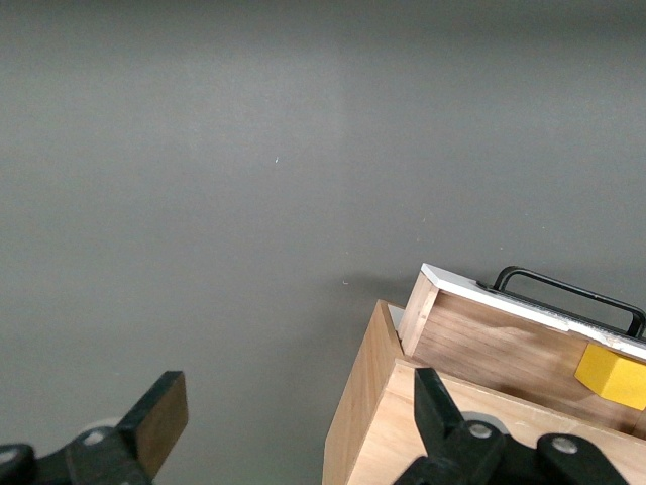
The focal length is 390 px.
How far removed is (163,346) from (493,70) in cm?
63.2

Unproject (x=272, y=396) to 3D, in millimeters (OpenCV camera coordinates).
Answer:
(-87, 240, 626)

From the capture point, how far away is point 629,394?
429 mm

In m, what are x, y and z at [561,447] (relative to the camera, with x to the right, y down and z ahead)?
(0.058, 0.049, 0.095)

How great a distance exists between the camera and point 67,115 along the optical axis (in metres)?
0.558

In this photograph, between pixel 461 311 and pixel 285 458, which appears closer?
pixel 461 311

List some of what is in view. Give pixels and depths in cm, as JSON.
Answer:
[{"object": "cabinet", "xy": [404, 424], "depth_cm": 39.5}, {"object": "block", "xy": [610, 376], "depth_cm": 42.7}]

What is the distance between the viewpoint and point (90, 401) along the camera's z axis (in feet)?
2.104

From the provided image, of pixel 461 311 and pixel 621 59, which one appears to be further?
pixel 621 59

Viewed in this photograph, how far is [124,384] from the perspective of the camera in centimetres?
63.3

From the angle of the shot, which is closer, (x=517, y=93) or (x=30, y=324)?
(x=517, y=93)

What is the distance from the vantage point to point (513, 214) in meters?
0.558

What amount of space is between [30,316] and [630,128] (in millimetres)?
931

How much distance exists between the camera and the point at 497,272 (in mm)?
574

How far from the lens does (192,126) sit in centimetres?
55.3

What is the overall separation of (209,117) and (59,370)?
47.7 cm

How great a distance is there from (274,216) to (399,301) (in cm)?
22.5

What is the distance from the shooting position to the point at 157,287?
1.968 feet
